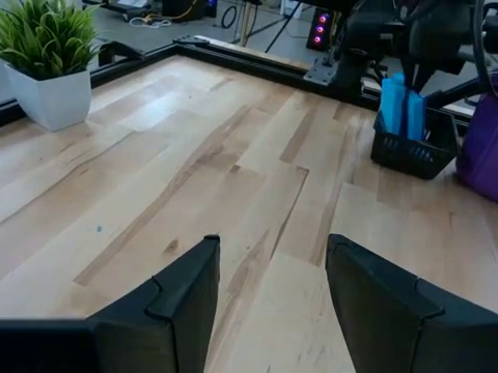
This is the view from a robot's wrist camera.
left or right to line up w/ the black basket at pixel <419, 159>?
Right

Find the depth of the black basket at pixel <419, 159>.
~0.444 m

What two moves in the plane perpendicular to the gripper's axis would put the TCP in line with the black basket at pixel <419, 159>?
0.219 m to the right; 0.058 m down

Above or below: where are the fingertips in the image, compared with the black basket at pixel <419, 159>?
Below

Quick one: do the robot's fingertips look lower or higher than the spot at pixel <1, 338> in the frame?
Higher

